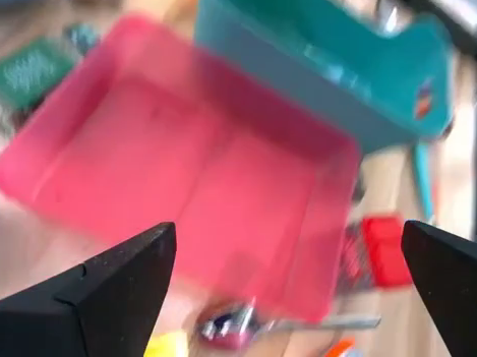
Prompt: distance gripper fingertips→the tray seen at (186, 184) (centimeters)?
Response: 22.2cm

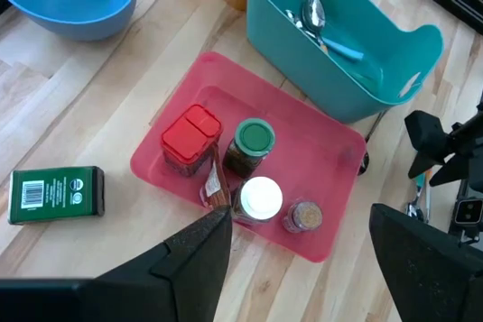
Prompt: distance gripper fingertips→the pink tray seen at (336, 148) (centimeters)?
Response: 35.2cm

